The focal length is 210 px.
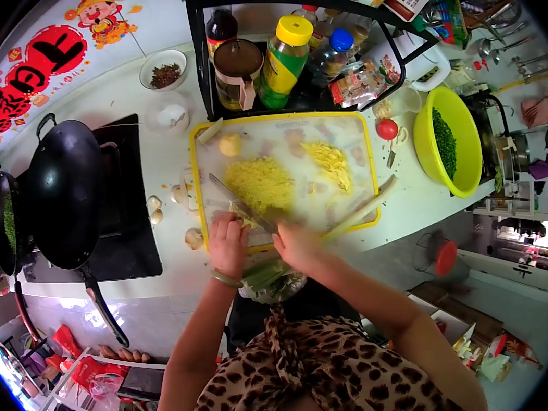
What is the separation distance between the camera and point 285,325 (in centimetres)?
28.9

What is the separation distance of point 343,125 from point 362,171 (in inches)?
4.99

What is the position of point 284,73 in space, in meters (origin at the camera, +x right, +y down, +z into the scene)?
(0.019, -0.221, 0.301)

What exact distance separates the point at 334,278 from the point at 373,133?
0.411 metres

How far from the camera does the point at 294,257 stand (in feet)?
1.168

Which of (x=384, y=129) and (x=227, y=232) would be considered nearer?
(x=227, y=232)

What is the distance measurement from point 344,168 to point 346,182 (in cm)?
3.2

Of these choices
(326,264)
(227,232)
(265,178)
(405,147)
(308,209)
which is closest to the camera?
(326,264)

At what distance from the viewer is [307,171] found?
1.536 ft

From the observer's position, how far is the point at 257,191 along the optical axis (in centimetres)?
42.9

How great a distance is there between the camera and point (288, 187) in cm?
45.4

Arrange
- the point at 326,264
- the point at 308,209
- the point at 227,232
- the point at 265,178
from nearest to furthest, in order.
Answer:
the point at 326,264 → the point at 227,232 → the point at 265,178 → the point at 308,209

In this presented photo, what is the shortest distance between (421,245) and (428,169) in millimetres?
1388

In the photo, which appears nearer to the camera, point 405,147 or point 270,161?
point 270,161

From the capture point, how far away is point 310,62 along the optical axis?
1.143ft

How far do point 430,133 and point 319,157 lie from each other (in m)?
0.319

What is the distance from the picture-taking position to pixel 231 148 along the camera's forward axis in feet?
1.342

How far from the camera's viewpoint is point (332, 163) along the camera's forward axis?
1.489 ft

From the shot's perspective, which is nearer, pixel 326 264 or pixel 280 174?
pixel 326 264

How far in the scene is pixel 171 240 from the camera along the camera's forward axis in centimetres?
43.7

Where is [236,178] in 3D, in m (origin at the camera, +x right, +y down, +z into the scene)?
(-0.076, -0.054, 0.420)

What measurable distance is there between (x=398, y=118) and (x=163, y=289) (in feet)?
2.688

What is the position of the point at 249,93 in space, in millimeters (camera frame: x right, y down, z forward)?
(-41, -192, 323)
